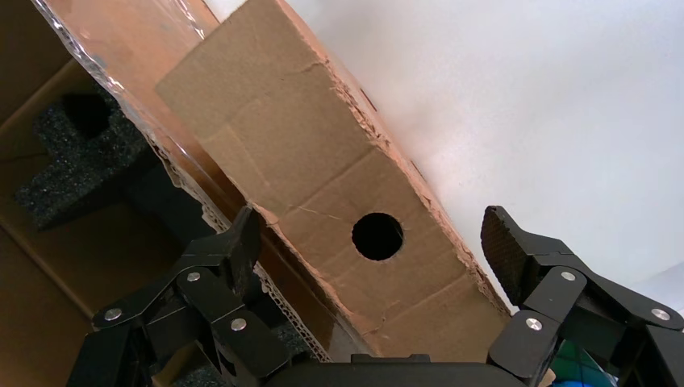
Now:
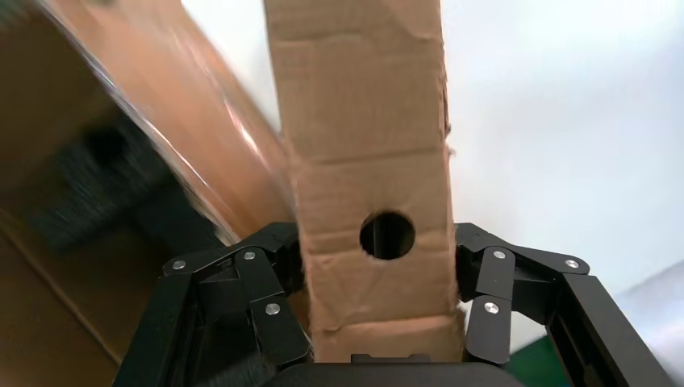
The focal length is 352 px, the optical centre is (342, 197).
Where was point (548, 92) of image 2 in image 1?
[595, 45]
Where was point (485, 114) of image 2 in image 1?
[517, 72]
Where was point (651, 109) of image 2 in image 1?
out of view
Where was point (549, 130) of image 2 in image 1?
[592, 91]
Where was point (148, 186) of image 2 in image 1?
[136, 156]
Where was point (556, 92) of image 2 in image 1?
[605, 45]
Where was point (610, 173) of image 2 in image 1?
[660, 142]
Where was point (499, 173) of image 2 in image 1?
[530, 142]
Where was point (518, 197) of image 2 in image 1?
[550, 170]
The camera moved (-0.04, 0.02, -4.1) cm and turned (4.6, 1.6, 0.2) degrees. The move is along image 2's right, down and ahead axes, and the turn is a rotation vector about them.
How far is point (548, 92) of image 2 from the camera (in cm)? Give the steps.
Same point in image 1: (595, 45)
Lens distortion: small
Without the rotation = (595, 45) rotated by (-4.6, -1.6, -0.2) degrees = (573, 79)
Shift in x = 573 - 548 = 25 px
Pixels from centre = 573 - 342 = 231 px
Depth = (focal length * move right - pixels from centre * move ahead) / shift = (352 * (-0.04) - 231 * (-4.1)) / 25 = (-14.08 - (-947.1)) / 25 = 933.02 / 25 = 37.3 cm
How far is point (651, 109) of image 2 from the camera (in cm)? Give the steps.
Same point in image 1: out of view, so can't triangulate
Depth by eye ≈ 38.7 cm
